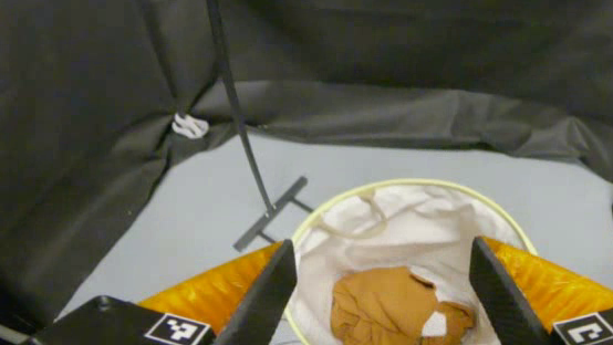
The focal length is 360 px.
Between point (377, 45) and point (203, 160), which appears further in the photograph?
point (203, 160)

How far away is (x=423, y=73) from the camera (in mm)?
941

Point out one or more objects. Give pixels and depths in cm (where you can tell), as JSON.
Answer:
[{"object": "round laundry hamper", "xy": [390, 221]}, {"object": "small white tag", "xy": [434, 324]}, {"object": "grey floor", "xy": [213, 200], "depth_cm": 120.4}]

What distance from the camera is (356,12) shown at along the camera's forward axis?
2.603 feet

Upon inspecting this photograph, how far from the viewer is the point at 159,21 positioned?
2.942 feet

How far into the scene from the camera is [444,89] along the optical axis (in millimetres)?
996

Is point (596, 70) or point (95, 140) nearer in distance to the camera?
point (596, 70)

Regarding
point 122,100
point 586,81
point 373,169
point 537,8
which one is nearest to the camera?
point 537,8

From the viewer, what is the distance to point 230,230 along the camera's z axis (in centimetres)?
113.2

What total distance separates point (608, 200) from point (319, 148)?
104.9 centimetres

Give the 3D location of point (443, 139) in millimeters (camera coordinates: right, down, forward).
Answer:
(450, -115, 1123)

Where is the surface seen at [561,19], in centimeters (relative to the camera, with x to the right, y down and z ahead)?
(63.7, -42.1, 65.6)

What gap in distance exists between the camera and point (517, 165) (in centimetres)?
106.7

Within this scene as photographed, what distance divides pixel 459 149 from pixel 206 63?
0.901 metres

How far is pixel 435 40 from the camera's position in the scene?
0.823 meters

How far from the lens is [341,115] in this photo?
3.858 ft

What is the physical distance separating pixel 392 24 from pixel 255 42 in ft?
1.288

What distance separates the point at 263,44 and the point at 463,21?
552mm
